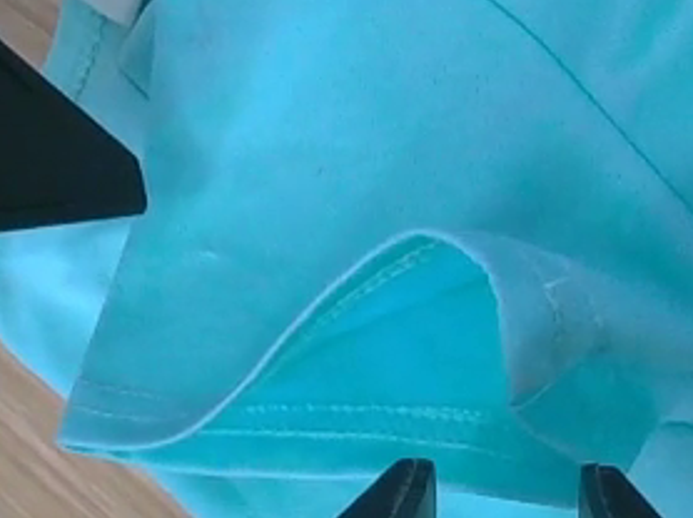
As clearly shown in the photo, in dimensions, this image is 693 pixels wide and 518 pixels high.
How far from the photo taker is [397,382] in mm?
194

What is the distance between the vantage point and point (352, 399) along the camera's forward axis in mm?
198

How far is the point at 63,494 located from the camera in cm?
29.5

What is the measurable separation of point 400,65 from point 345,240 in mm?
39

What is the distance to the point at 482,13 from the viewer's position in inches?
7.95

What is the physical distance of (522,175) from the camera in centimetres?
19.7

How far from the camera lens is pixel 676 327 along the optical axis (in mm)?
164

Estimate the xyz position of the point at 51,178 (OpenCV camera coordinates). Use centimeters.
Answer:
(-5.6, -1.5, 20.3)

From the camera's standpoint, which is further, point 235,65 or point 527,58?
point 235,65

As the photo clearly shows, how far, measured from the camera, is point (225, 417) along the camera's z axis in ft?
0.683

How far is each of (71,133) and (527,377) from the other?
0.344ft

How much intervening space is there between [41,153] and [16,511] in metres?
0.147

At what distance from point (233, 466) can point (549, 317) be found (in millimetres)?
80

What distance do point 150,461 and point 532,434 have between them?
8.7 cm

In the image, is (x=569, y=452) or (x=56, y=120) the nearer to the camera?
(x=569, y=452)

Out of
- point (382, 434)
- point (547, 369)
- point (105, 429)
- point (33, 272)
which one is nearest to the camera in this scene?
point (547, 369)

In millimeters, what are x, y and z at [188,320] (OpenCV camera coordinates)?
(-35, 14, 231)

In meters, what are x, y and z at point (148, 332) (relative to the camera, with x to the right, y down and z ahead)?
(-0.044, 0.017, 0.231)

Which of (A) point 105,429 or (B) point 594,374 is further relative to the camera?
(A) point 105,429

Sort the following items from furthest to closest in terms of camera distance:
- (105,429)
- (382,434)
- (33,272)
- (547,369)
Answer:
(33,272)
(105,429)
(382,434)
(547,369)

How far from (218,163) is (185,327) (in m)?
0.038

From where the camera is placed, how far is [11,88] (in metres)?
0.200

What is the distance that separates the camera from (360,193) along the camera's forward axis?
0.716 feet
